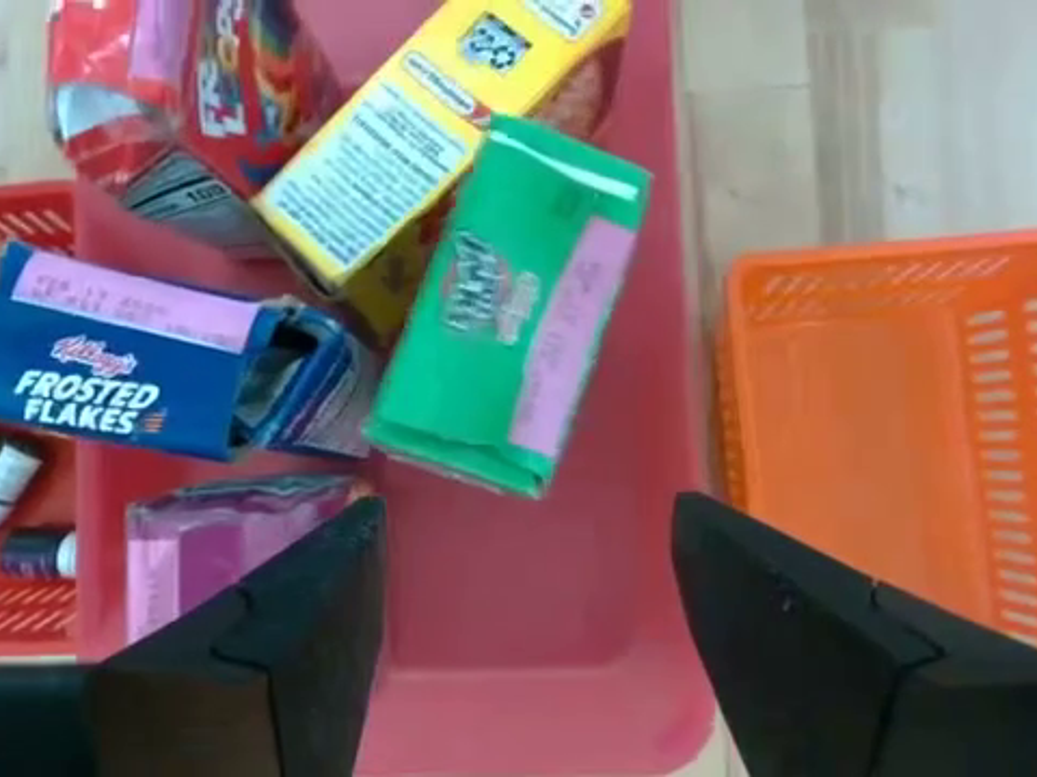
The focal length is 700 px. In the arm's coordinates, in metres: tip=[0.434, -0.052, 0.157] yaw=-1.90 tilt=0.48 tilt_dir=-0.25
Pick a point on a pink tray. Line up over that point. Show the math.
Pink tray: at (545, 678)
Going straight down, the gripper lands at: (518, 509)
Error right in the picture: about 0.013 m
Error up in the picture: about -0.065 m
Picture right, in the arm's axes = (cos(yaw), sin(yaw)) = (cos(-1.90), sin(-1.90)) = (-0.323, -0.946)
Picture up, in the arm's axes = (-sin(yaw), cos(yaw)) = (0.946, -0.323)
Move = error right * picture right + error up * picture up = 0.013 * (-0.323, -0.946) + (-0.065) * (0.946, -0.323) = (-0.066, 0.009) m
New position = tip + move = (0.434, -0.052) + (-0.066, 0.009) = (0.368, -0.043) m
Length of the move = sqrt((-0.066)^2 + 0.009^2) = 0.067 m
Lined up before moving (within 0.02 m)? 0.067 >= 0.02, so no
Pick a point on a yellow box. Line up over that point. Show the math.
Yellow box: at (491, 55)
Going straight down, the gripper lands at: (518, 509)
Error right in the picture: about -0.005 m
Error up in the picture: about 0.127 m
Picture right, in the arm's axes = (cos(yaw), sin(yaw)) = (cos(-1.90), sin(-1.90)) = (-0.323, -0.946)
Picture up, in the arm's axes = (-sin(yaw), cos(yaw)) = (0.946, -0.323)
Move = error right * picture right + error up * picture up = -0.005 * (-0.323, -0.946) + 0.127 * (0.946, -0.323) = (0.122, -0.036) m
New position = tip + move = (0.434, -0.052) + (0.122, -0.036) = (0.556, -0.088) m
Length of the move = sqrt(0.122^2 + (-0.036)^2) = 0.127 m
Lined up before moving (within 0.02 m)? 0.127 >= 0.02, so no
